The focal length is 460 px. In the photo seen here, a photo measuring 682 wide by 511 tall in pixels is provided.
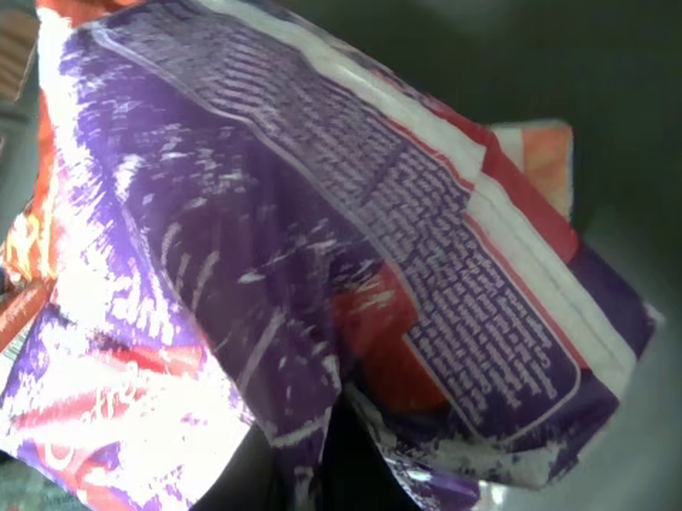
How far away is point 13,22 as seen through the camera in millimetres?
115

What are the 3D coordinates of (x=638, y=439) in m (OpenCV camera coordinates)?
(0.083, 0.051, 0.135)

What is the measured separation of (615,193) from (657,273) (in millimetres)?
23

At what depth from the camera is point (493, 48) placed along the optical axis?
0.406ft

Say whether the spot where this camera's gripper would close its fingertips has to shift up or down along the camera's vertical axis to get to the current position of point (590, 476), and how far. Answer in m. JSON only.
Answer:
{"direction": "down", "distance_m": 0.030}

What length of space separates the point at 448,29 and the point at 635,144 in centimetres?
5.6

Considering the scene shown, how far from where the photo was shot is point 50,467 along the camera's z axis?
0.114m

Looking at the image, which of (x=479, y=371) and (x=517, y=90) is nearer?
(x=479, y=371)

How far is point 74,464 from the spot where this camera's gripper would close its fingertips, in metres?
0.063

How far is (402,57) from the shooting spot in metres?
0.127

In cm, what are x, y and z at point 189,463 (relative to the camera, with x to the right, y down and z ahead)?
(-3.2, 4.4, 9.4)

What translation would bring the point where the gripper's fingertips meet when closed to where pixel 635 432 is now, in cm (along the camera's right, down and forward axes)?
(9.1, 1.5, 4.0)

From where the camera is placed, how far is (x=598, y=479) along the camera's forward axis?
0.455ft

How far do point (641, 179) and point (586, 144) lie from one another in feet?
0.053

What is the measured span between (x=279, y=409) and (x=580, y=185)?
99 mm

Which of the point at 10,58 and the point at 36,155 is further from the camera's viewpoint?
the point at 36,155

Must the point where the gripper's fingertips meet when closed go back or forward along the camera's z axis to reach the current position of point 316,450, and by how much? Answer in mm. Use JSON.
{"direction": "back", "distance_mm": 23}

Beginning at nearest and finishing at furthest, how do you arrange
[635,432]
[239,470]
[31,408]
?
[239,470]
[31,408]
[635,432]

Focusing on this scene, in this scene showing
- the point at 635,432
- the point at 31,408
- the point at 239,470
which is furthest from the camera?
the point at 635,432

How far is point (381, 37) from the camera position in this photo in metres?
0.127

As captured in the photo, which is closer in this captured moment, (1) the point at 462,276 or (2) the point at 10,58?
(1) the point at 462,276

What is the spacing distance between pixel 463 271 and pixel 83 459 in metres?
0.101

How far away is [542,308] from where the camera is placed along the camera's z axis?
0.272ft

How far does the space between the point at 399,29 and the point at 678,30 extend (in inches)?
2.59

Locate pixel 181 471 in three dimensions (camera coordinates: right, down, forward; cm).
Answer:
(-3.4, 4.6, 9.6)

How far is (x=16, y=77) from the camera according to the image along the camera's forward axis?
0.124 m

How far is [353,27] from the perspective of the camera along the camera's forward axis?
128mm
